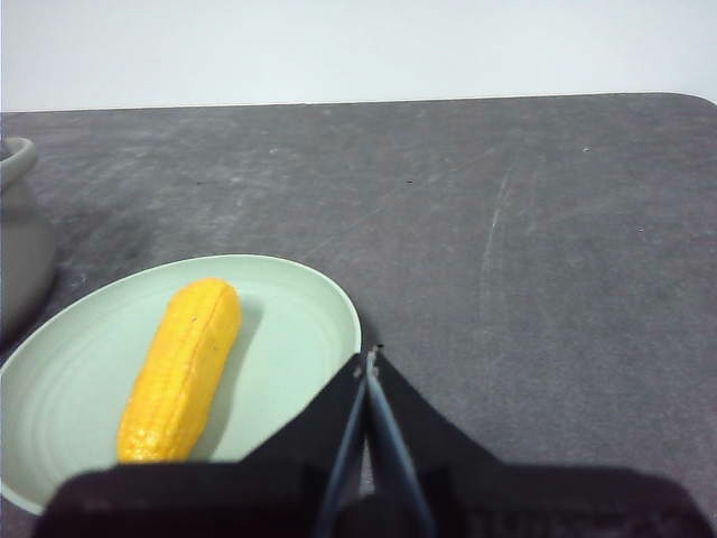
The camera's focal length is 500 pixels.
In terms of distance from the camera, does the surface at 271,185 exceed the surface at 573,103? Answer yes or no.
No.

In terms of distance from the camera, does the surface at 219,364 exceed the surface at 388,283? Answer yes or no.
No.

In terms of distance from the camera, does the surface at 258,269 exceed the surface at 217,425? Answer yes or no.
Yes.

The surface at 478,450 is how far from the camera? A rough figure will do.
~8 centimeters.

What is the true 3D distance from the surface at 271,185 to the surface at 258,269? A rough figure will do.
~19 centimeters.

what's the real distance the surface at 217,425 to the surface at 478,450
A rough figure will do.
~21 centimeters.

